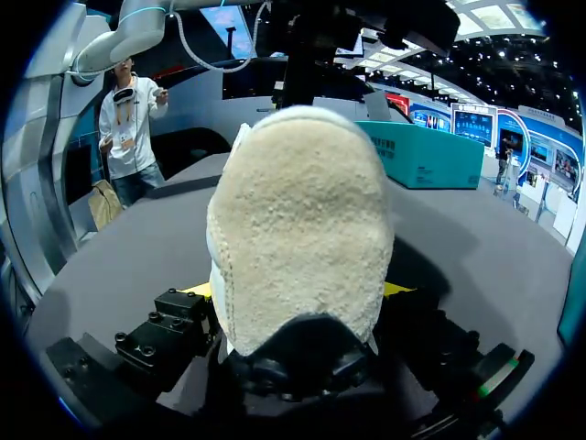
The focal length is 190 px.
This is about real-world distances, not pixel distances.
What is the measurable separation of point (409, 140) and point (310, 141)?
397 millimetres

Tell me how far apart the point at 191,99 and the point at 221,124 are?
24.20 inches

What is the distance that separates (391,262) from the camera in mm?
171

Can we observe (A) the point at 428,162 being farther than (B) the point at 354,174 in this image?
Yes

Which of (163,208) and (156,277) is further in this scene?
(163,208)

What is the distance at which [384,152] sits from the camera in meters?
0.461

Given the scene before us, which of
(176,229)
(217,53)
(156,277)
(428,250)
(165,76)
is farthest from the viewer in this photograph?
(217,53)

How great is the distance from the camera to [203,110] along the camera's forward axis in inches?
83.47

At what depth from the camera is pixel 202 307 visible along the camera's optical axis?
0.236 feet

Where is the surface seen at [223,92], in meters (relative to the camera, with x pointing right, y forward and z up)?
(-0.971, 2.080, 1.572)

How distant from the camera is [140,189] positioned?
100.0 cm

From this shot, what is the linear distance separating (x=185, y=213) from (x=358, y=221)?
0.979ft

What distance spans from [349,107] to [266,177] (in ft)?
8.962

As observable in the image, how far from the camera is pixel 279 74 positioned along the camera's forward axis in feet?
6.818

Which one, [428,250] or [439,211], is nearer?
[428,250]

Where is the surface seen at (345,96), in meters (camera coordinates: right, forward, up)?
(0.670, 2.318, 1.601)

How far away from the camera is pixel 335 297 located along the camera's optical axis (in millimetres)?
53

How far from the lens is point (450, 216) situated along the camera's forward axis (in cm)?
25.2

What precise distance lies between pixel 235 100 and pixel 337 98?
4.393ft

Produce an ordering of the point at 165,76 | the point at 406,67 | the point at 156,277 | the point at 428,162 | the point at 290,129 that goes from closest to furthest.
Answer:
1. the point at 290,129
2. the point at 156,277
3. the point at 428,162
4. the point at 165,76
5. the point at 406,67

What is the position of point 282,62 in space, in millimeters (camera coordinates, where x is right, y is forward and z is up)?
(-201, 2025, 1973)

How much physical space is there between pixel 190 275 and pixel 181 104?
9.366 feet

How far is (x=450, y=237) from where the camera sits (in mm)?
199
